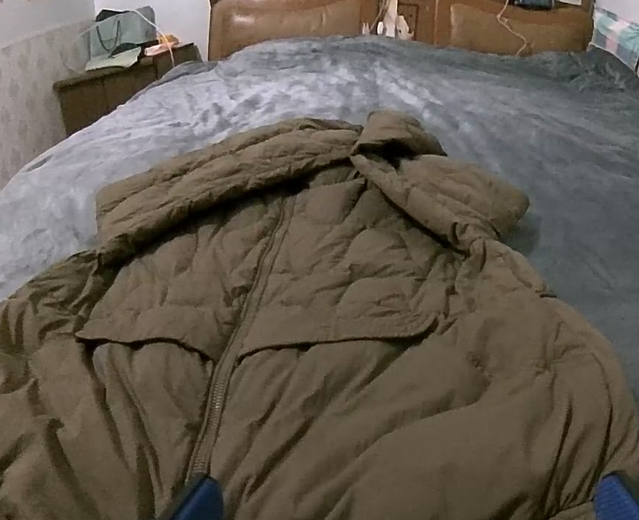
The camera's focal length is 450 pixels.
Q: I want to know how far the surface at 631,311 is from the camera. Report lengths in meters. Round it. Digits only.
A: 0.37
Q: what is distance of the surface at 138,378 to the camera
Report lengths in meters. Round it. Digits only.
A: 0.29
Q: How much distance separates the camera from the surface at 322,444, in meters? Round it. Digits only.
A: 0.22
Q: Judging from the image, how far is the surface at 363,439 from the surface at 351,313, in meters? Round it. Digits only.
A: 0.13
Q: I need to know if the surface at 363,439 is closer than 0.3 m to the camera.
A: Yes
